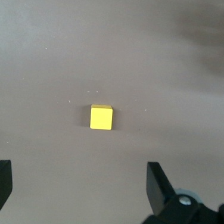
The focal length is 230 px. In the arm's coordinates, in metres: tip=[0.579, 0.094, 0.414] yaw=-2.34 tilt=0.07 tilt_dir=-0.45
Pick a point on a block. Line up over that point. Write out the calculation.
Block: pixel (101, 118)
Where the gripper would land: (94, 99)
Gap right in the image ≈ 0.016 m
Gap up in the image ≈ -0.038 m
Image right, in the arm's axes = (cos(yaw), sin(yaw)) = (cos(-2.34), sin(-2.34)) = (-0.696, -0.718)
Image up, in the arm's axes = (-sin(yaw), cos(yaw)) = (0.718, -0.696)
Move = gap right · image right + gap up · image up = 0.016 · (-0.696, -0.718) + (-0.038) · (0.718, -0.696) = (-0.038, 0.015) m
New position = tip + move = (0.579, 0.094) + (-0.038, 0.015) = (0.541, 0.109) m
Distance to move = √((-0.038)² + 0.015²) = 0.041 m
Lined up already (within 0.02 m)? 0.041 ≥ 0.02, so no
